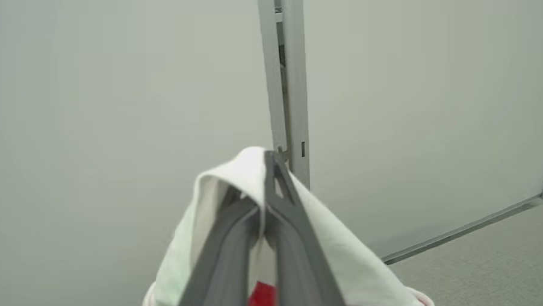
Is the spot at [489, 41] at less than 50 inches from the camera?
Yes
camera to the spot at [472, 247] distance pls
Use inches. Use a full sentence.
In camera coordinates, the spot at [472, 247] has a depth of 19.9 inches.
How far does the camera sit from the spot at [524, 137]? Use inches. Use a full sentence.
From the viewpoint of this photo, the spot at [524, 137] is 34.2 inches away.
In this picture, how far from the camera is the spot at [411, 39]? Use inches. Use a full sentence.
From the viewpoint of this photo, the spot at [411, 39] is 24.4 inches away.
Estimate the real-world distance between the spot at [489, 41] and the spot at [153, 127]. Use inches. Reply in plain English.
Straight-line distance, the spot at [489, 41] to the spot at [153, 127]: 30.3 inches.
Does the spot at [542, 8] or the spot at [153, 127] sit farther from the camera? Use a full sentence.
Of the spot at [542, 8] and the spot at [153, 127], the one farther from the camera is the spot at [542, 8].
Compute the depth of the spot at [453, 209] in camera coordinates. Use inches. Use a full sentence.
The estimated depth of the spot at [453, 209] from the camera is 34.7 inches.
